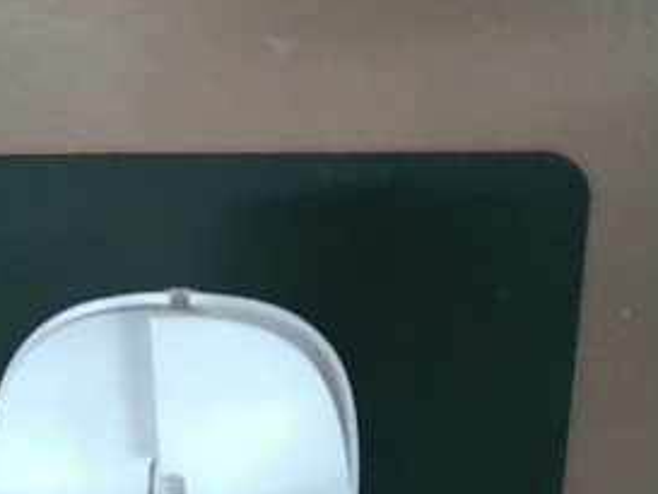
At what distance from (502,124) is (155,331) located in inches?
4.67

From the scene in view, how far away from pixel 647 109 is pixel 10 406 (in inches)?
6.23

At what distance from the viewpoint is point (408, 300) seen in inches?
8.93

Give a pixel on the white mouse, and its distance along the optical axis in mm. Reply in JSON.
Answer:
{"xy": [165, 487], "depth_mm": 129}

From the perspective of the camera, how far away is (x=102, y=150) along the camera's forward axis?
0.706 feet

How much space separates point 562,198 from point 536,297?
0.080ft

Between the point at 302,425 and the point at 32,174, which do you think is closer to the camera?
the point at 302,425

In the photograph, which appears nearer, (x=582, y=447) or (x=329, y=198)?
(x=329, y=198)

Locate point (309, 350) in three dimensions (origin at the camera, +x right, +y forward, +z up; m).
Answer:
(-0.003, 0.132, -0.015)

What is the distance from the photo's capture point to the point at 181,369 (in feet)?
0.42

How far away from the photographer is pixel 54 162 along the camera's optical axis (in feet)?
0.70

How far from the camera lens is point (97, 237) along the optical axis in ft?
0.72

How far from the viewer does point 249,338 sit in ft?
0.42

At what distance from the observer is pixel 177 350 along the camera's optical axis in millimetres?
127

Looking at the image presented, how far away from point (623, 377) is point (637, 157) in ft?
0.18

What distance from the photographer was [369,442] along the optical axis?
0.773 ft

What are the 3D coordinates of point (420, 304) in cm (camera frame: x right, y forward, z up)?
(2.1, 22.7, -1.4)
